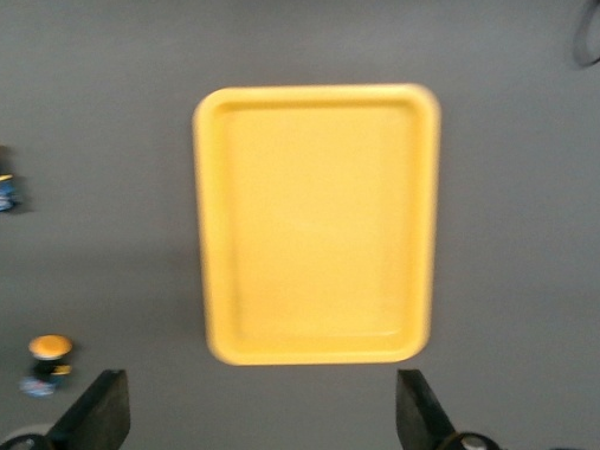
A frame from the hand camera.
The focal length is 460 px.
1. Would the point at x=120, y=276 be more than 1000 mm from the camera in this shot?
No.
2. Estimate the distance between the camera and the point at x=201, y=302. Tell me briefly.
583 mm or so.
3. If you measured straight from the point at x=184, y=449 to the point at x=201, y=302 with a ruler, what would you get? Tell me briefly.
About 226 mm, straight-line.
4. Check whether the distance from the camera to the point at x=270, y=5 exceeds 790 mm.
No.
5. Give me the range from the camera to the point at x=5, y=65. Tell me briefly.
Estimated at 509 mm.
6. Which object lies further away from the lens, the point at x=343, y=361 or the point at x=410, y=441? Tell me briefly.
Probably the point at x=343, y=361.
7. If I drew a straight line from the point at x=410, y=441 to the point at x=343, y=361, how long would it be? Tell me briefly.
About 462 mm apart.
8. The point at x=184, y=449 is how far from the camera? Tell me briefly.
Roughly 636 mm from the viewpoint.
